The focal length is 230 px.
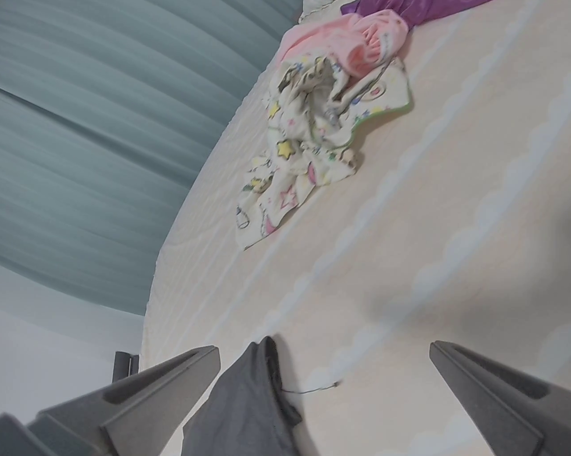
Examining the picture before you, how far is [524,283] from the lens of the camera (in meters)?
0.075

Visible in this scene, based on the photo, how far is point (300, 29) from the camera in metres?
0.303

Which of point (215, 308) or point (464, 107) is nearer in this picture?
point (464, 107)

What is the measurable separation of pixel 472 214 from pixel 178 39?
1.604m

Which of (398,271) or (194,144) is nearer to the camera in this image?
(398,271)

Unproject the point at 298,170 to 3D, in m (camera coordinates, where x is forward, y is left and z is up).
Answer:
(0.246, -0.013, 0.062)

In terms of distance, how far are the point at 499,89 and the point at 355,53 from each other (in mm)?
142

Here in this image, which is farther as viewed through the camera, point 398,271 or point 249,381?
point 249,381

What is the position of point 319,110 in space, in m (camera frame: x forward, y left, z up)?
(0.234, -0.035, 0.129)

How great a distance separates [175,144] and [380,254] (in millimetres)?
1596

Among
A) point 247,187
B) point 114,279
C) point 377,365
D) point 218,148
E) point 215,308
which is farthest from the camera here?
point 114,279

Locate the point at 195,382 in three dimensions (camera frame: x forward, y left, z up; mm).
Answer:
(75, 36, -57)

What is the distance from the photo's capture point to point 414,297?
0.124 metres

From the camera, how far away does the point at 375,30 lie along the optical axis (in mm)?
215

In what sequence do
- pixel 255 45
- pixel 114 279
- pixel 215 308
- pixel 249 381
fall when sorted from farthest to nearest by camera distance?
pixel 114 279 > pixel 255 45 > pixel 215 308 > pixel 249 381

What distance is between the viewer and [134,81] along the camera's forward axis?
112.6cm

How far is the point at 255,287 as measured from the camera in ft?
0.925

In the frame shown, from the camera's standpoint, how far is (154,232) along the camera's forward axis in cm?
178.9

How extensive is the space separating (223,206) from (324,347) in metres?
0.435

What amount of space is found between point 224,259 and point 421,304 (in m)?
0.344

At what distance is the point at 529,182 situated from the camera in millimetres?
85

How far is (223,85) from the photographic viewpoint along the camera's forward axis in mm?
1276

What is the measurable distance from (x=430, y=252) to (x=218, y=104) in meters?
1.534
